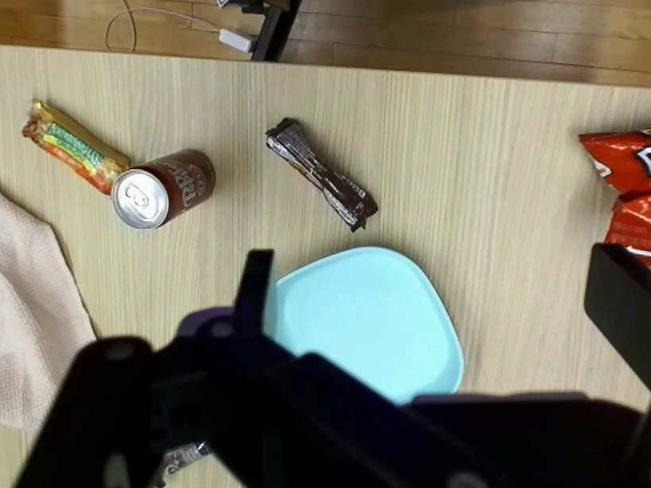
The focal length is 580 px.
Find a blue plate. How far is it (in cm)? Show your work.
Location: (373, 322)
Opposite edges: (287, 275), (464, 359)
Apparent size = √((464 − 287)² + (359 − 275)²) = 196 px
True size ≈ 19.0 cm
Distance = focal length × true size ÷ apparent size = 580 × 19.0 ÷ 196 = 56.2 cm
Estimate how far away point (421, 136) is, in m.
0.537
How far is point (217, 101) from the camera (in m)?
0.570
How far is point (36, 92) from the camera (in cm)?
60.9
